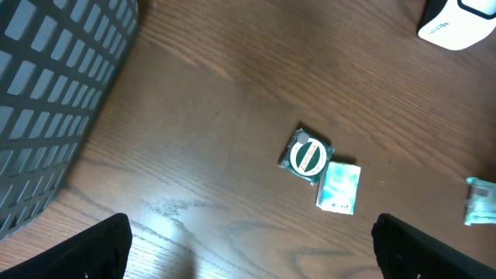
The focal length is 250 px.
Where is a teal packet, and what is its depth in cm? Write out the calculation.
Position in the image: (336, 196)
Opposite edges: (334, 212), (342, 163)
Size in pixels = sqrt((342 - 334)^2 + (212 - 163)^2) = 50 px
Physical size ≈ 7.4 cm
Depth = focal length * physical size / size in pixels = 250 * 7.4 / 50 = 37.0 cm
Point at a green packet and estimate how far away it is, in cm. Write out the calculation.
Position in the image: (481, 202)
Opposite edges: (480, 179), (480, 223)
Size in pixels = 223 - 179 = 44 px
Physical size ≈ 7.7 cm
Depth = focal length * physical size / size in pixels = 250 * 7.7 / 44 = 43.8 cm
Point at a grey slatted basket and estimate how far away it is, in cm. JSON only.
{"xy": [67, 38], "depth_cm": 21.0}
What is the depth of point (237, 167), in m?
0.389
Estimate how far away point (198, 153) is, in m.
0.382
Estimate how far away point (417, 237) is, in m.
0.073
